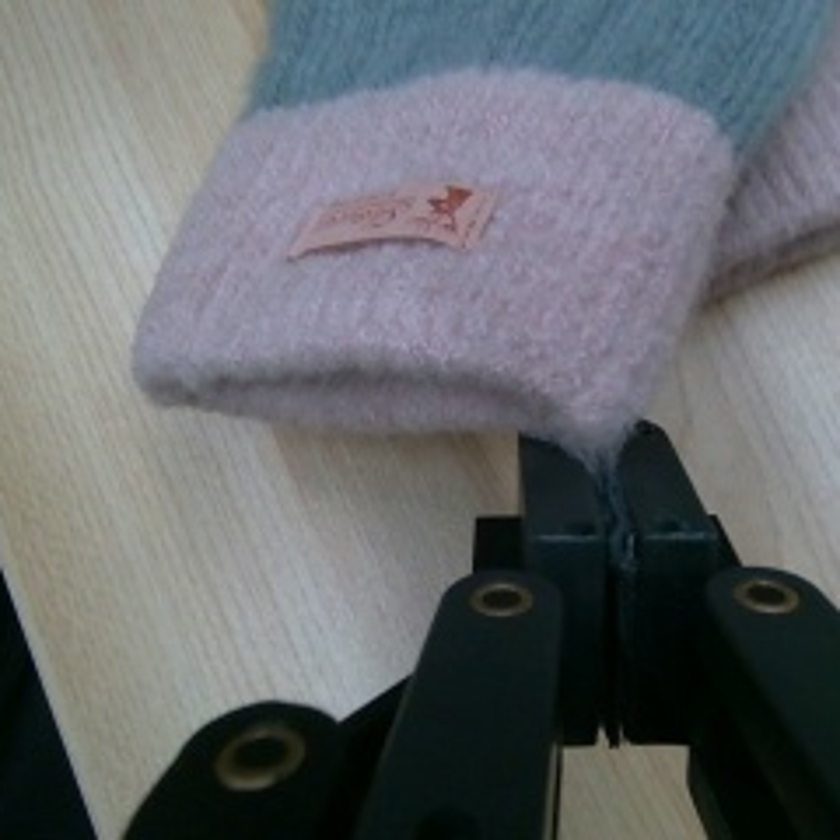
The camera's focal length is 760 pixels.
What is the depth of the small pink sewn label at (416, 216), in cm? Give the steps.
True size ≈ 2.9 cm
Edge pixels: (311, 223), (492, 212)
Size in pixels = √((492 − 311)² + (223 − 212)²) = 181 px
Distance from the camera = focal length × true size ÷ size in pixels = 760 × 2.9 ÷ 181 = 12.2 cm
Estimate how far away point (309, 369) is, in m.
0.11
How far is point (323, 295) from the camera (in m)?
0.11
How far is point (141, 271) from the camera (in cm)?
14.6
